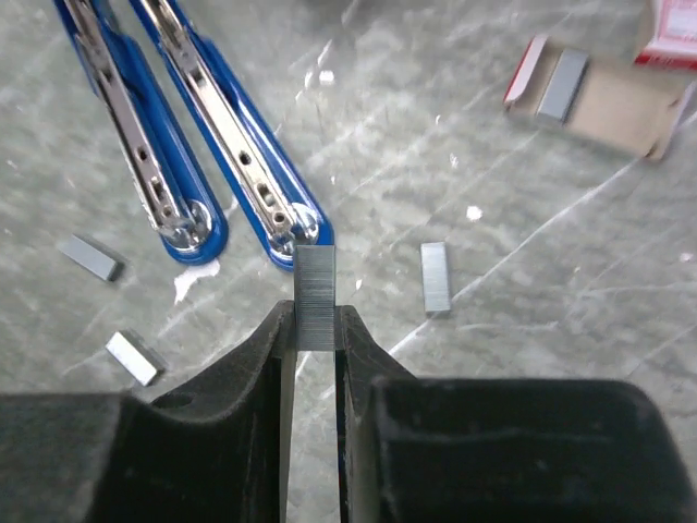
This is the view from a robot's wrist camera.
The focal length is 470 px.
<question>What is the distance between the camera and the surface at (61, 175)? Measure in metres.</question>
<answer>0.285 metres</answer>
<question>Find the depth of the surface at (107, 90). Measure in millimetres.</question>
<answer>257 millimetres</answer>
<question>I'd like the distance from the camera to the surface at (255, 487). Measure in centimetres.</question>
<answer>6.8 centimetres</answer>
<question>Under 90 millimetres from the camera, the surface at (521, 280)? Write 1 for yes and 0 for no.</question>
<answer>0</answer>
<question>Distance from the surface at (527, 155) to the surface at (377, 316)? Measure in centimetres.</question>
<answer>11.2 centimetres</answer>
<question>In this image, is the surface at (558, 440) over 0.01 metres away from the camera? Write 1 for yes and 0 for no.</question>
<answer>1</answer>
